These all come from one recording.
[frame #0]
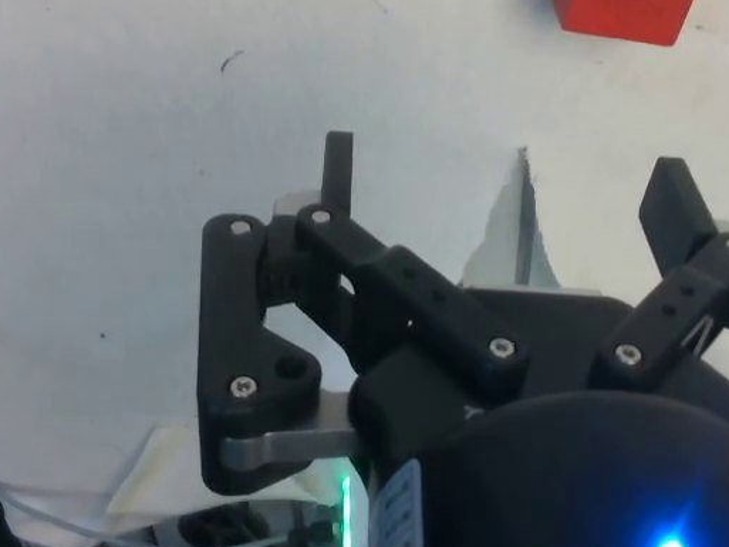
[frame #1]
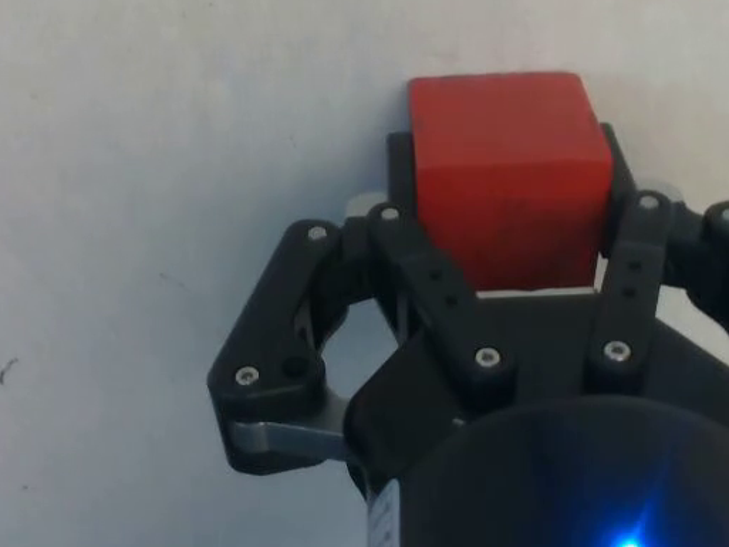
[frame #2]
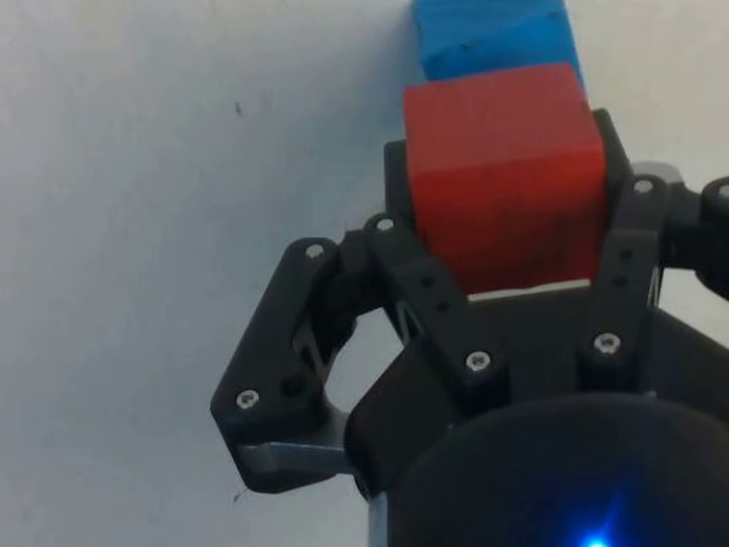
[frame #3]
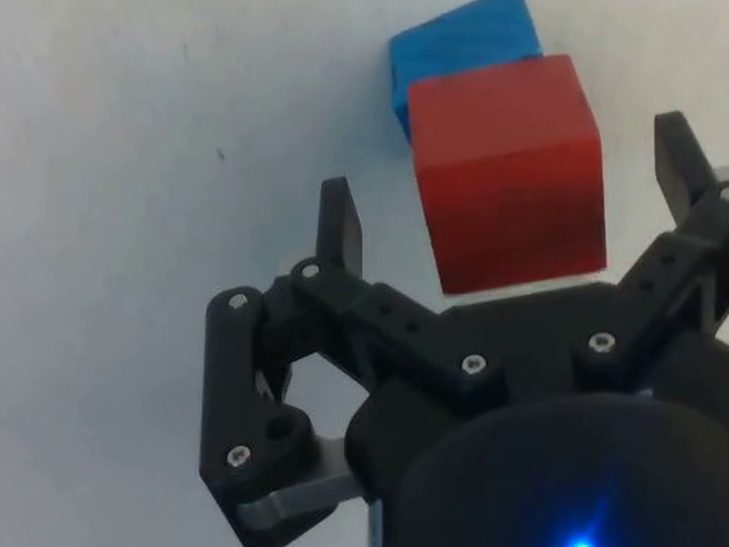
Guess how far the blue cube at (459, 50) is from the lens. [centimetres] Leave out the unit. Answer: 27.6
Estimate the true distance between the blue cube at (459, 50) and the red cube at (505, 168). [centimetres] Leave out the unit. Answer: 6.8
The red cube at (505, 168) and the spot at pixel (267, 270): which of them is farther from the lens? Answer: spot at pixel (267, 270)
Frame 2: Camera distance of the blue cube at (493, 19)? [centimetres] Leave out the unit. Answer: 28.1
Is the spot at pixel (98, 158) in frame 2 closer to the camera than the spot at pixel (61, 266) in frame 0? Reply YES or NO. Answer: YES
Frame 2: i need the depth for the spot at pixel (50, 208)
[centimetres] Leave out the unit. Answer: 37.5
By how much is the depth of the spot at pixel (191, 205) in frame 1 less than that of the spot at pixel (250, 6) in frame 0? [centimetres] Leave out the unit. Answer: 12.6
